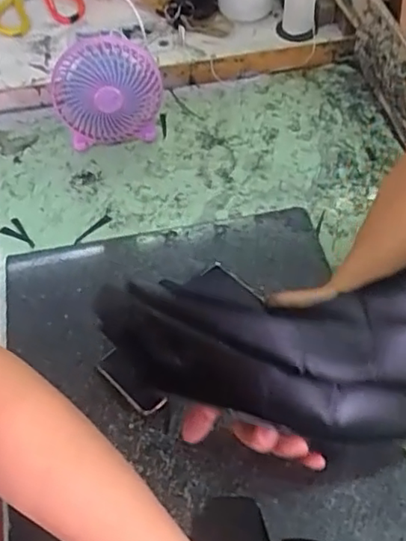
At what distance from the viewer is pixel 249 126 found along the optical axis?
803 mm

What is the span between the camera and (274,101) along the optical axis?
825 millimetres

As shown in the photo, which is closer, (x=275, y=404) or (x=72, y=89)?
(x=275, y=404)

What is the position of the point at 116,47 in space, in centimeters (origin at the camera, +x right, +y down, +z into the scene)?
(-10.5, -27.0, 71.3)

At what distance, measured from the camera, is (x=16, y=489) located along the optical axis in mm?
363

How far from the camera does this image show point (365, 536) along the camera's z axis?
0.481 m

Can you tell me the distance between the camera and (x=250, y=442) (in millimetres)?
461

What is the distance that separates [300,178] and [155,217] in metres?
0.187

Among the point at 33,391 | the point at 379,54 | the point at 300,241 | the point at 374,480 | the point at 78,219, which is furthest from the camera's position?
the point at 379,54

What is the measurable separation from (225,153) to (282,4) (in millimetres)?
301

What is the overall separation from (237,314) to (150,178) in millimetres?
397

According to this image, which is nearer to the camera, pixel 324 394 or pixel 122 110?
pixel 324 394

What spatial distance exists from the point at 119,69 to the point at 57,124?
0.131 meters

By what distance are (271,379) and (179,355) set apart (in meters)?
0.068

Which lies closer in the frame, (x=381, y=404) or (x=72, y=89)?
(x=381, y=404)

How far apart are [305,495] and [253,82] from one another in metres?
0.571

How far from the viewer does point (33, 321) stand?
61.0 cm

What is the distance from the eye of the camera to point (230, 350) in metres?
0.390

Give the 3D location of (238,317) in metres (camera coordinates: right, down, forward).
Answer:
(0.023, 0.030, 0.387)

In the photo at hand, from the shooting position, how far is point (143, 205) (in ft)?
2.361

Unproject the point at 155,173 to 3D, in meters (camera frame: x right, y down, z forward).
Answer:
(-0.061, -0.123, 0.751)

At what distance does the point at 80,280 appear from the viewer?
613 mm

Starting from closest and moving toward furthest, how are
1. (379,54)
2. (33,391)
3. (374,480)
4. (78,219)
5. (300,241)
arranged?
(33,391) < (374,480) < (300,241) < (78,219) < (379,54)
